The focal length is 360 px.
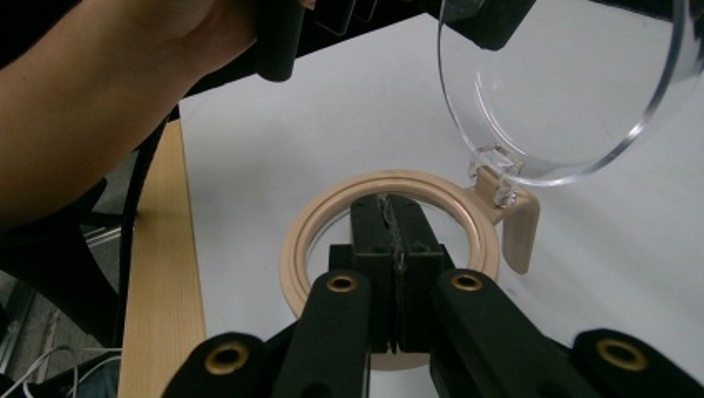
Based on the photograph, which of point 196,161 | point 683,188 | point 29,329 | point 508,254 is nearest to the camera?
point 508,254

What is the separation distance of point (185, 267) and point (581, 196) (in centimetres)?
29.4

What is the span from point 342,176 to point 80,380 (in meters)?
0.282

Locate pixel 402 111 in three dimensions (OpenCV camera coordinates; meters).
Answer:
(0.049, -0.084, 0.349)

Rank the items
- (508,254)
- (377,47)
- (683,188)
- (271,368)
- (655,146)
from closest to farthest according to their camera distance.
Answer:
(271,368) < (508,254) < (683,188) < (655,146) < (377,47)

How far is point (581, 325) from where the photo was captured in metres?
0.188

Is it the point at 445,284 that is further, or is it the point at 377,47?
the point at 377,47

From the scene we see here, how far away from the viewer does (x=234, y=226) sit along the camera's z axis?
0.285 meters

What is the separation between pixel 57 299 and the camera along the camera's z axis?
408 mm

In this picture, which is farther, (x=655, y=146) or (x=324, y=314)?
(x=655, y=146)

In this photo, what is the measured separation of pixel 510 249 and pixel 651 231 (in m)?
0.108

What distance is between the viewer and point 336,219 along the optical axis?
0.504ft

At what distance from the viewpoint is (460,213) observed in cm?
13.7

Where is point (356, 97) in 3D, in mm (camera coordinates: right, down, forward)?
(5, -107, 381)

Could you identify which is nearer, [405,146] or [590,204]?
[590,204]

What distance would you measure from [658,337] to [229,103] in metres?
0.420

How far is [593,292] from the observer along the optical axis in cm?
19.9

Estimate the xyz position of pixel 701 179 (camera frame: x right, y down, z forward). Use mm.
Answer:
(229, -12, 235)

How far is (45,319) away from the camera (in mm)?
1032

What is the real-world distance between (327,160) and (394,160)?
0.194 feet

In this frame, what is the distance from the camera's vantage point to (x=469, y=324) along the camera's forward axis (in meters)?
0.058

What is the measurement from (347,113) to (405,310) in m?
0.307

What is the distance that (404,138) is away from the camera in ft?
1.054
